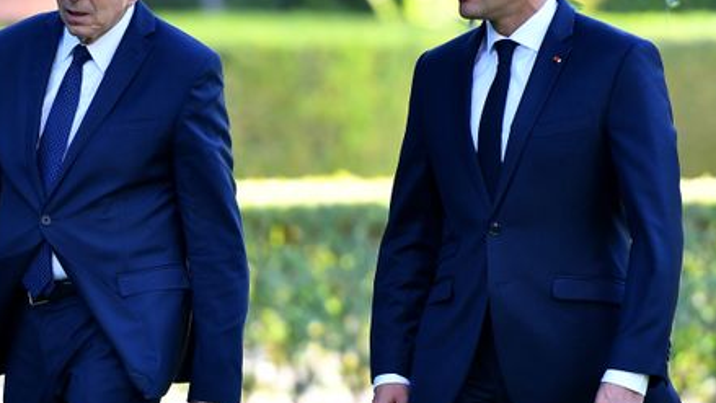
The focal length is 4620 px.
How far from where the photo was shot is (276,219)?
20.6 m

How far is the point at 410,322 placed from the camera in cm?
961

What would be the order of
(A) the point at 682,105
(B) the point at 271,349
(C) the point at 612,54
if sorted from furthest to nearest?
(A) the point at 682,105, (B) the point at 271,349, (C) the point at 612,54

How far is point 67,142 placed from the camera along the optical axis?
9.59 metres

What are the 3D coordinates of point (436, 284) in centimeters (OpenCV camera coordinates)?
(16, 17, 949)

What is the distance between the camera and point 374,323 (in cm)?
964

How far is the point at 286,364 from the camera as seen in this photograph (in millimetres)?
20407

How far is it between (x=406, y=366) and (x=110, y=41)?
93 cm

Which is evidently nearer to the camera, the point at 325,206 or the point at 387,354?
the point at 387,354

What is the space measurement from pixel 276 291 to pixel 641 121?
11360 millimetres

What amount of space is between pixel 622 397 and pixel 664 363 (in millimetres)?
148

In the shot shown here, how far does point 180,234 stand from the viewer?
380 inches

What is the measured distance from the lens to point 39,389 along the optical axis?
30.9 ft

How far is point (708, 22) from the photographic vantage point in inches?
1490

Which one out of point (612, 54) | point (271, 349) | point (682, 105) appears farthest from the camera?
point (682, 105)

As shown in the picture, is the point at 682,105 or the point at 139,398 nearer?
the point at 139,398

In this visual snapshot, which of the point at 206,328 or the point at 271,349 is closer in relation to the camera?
the point at 206,328

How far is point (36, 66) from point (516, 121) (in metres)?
1.13

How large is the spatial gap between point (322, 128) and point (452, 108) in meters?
23.2

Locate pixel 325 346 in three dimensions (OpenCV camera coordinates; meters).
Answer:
(-0.14, 0.64, 20.33)

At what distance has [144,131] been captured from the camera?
31.2 ft

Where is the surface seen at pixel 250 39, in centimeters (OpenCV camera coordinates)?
(-74, -111, 3177)

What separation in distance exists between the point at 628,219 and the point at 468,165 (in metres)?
0.46
